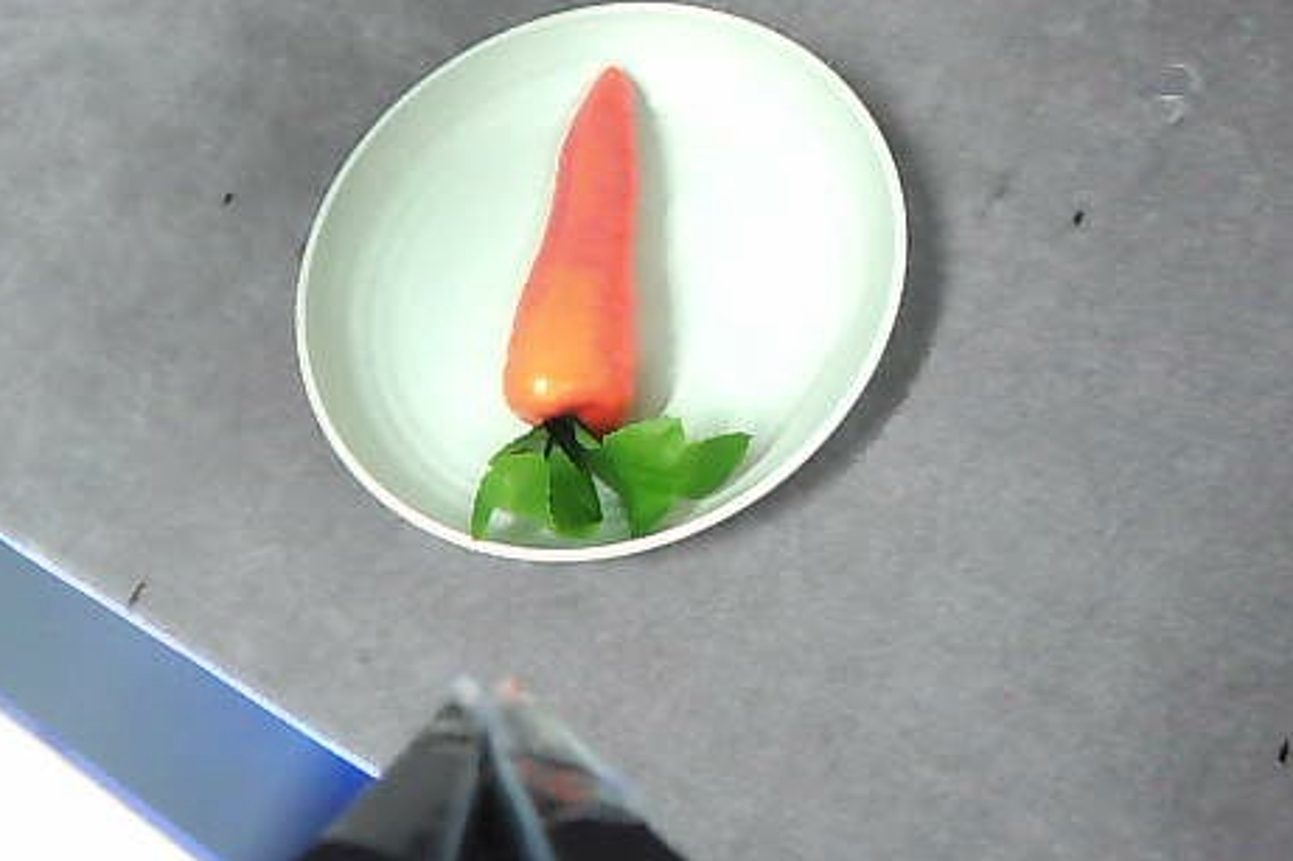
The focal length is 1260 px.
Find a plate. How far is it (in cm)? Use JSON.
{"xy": [775, 220], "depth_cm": 41.8}
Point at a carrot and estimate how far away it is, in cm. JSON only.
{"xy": [573, 351], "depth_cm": 38.3}
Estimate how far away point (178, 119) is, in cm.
51.7
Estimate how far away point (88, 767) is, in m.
0.434
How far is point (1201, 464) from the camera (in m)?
0.356
